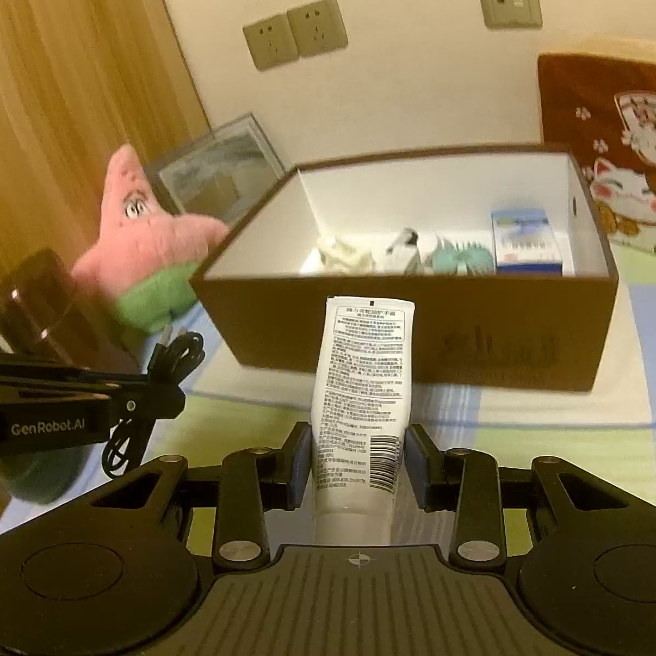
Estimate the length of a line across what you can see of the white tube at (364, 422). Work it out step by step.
Physical span ≈ 3.4 cm
Endpoints: (311, 420), (406, 424)
Apparent span = √((406 − 311)² + (424 − 420)²) = 95 px
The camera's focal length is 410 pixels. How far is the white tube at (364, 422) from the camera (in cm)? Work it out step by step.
Depth = focal length × physical span / apparent span = 410 × 3.4 / 95 = 14.7 cm
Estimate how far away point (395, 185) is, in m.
0.470
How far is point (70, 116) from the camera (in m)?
0.391
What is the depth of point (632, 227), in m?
0.378
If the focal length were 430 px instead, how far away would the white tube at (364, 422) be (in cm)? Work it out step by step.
Depth = focal length × physical span / apparent span = 430 × 3.4 / 95 = 15.4 cm
